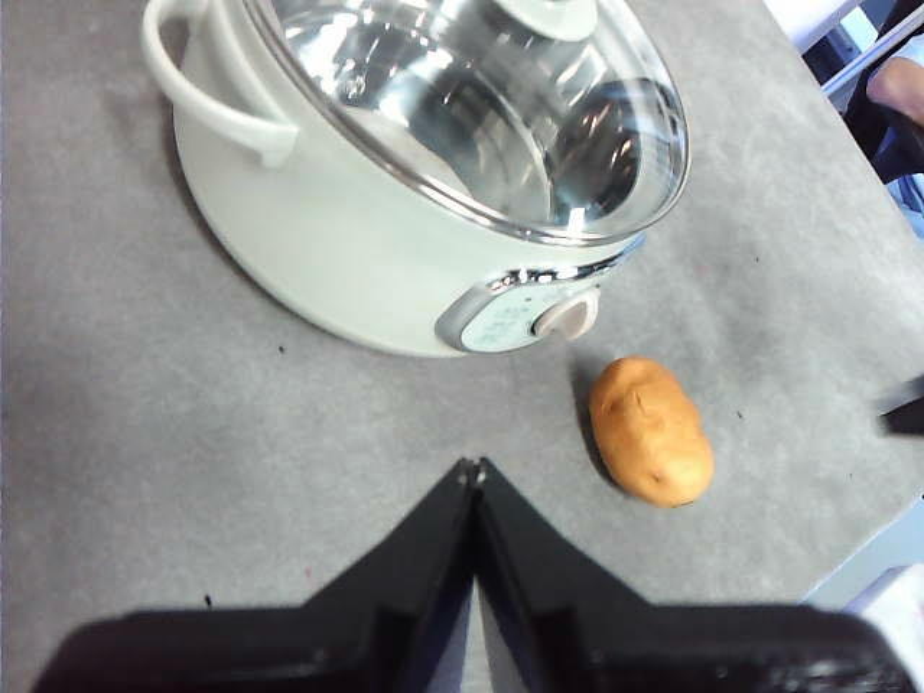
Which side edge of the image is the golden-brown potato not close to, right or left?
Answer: left
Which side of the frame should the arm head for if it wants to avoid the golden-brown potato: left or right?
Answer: left
